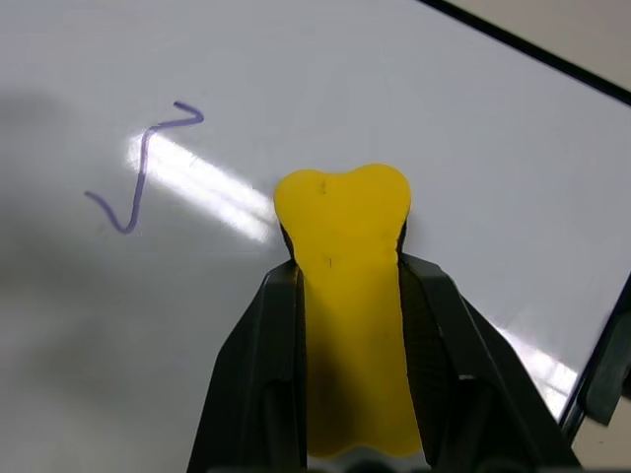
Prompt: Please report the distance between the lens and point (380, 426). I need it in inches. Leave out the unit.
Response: 3.5

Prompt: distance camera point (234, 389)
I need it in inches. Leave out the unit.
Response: 2.4

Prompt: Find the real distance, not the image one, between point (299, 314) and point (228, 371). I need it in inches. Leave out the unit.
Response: 0.8

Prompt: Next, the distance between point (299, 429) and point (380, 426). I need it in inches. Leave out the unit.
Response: 1.2

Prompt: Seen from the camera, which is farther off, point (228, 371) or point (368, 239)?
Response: point (368, 239)

